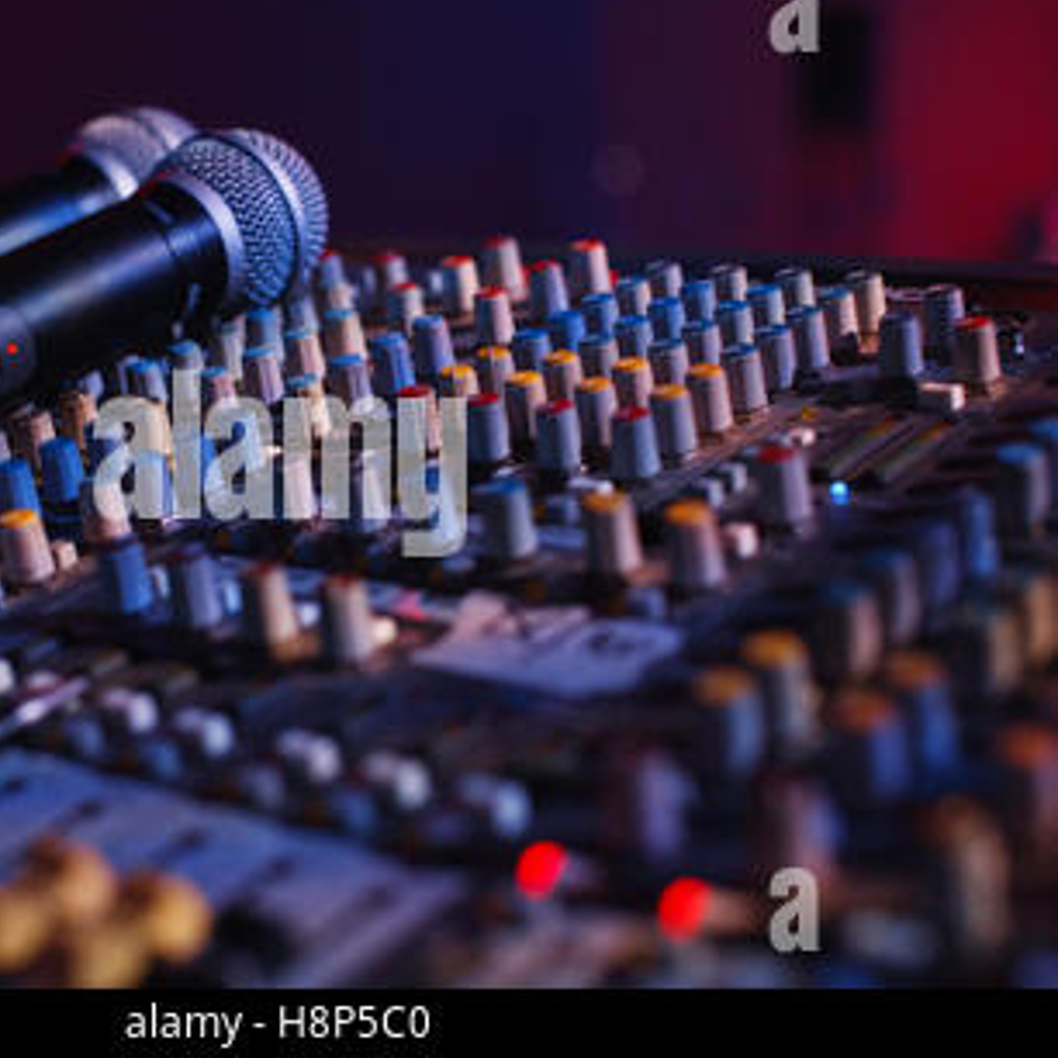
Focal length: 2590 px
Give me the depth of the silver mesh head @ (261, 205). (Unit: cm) 81.2 cm
